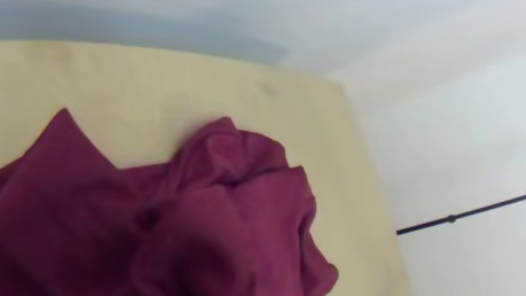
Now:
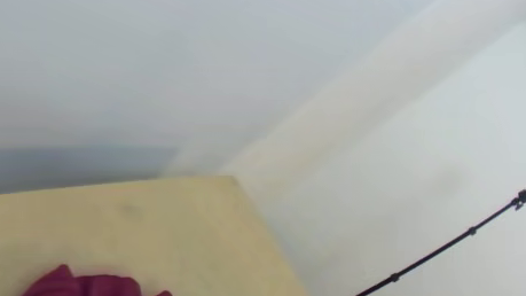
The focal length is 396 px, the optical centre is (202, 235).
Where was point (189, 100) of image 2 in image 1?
[315, 8]
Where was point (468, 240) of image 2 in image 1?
[524, 203]
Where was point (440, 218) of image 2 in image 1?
[502, 177]
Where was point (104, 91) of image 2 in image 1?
out of view
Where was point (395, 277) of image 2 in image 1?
[452, 218]
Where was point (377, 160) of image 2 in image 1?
[455, 106]
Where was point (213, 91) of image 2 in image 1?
[337, 5]
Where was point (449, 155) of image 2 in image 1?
[523, 121]
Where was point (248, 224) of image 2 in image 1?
[350, 128]
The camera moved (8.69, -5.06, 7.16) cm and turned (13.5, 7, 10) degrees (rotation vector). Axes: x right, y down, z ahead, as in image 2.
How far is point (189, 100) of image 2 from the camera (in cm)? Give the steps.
In image 1: (315, 8)
Lens distortion: too large to triangulate
Estimated depth ≈ 64.7 cm
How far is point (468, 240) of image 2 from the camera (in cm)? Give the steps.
In image 1: (524, 203)
Lens distortion: too large to triangulate
Estimated depth ≈ 147.8 cm
